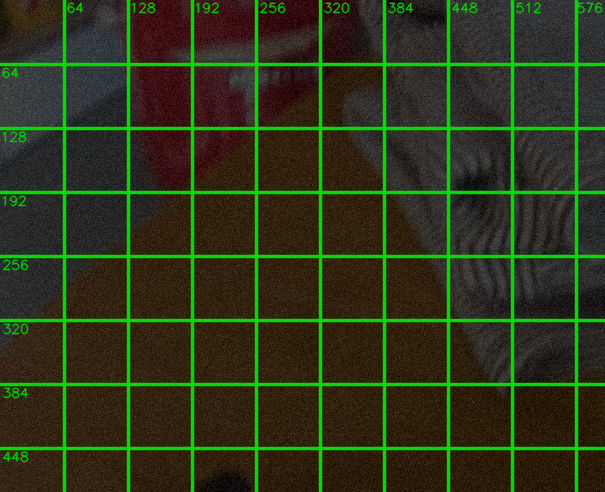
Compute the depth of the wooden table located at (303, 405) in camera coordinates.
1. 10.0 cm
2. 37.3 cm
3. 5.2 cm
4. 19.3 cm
4

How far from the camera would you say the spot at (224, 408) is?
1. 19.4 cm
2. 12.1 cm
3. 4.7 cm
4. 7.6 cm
1

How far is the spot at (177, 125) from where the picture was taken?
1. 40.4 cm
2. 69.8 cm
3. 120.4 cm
2

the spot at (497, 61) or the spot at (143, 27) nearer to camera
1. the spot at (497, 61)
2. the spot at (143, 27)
1

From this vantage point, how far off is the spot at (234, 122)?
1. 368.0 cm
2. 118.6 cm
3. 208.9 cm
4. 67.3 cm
4

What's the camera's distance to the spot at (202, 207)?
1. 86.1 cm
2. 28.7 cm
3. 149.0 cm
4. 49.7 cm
2

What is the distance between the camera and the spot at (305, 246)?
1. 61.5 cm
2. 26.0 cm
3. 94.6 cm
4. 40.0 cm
2

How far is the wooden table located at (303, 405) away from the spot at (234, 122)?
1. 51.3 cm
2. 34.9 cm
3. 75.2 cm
1

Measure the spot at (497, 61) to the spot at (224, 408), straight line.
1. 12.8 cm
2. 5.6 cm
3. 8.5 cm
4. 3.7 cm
1

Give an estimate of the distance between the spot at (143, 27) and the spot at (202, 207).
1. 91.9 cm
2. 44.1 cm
2

